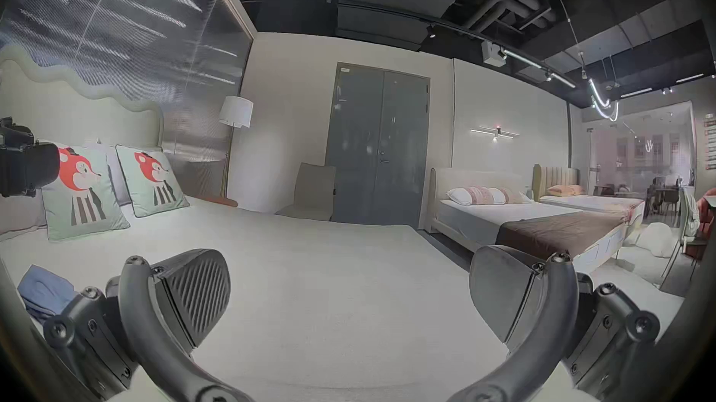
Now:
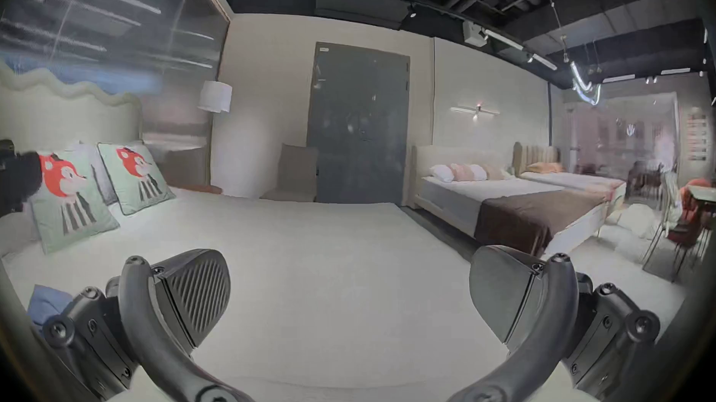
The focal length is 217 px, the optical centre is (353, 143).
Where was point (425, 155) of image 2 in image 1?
[444, 177]
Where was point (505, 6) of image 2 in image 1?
[523, 24]
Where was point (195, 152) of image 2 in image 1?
[214, 165]
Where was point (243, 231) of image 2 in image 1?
[255, 244]
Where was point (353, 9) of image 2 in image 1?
[374, 31]
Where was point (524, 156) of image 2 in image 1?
[544, 179]
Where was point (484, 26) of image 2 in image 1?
[503, 46]
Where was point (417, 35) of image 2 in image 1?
[437, 56]
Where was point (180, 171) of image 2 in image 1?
[197, 182]
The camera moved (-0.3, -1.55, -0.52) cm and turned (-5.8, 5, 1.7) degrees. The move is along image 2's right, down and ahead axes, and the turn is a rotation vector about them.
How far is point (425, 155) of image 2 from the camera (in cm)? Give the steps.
In image 1: (444, 177)
Lens distortion: small
Corrected for the turn = (444, 177) rotated by (5.8, -5, -1.7) degrees = (422, 152)
Disparity in x = 422 − 425 = -3 px, too small to triangulate
Depth by eye ≈ 304.1 cm
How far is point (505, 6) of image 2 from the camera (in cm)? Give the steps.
In image 1: (523, 24)
Lens distortion: too large to triangulate
Depth by eye ≈ 271.4 cm
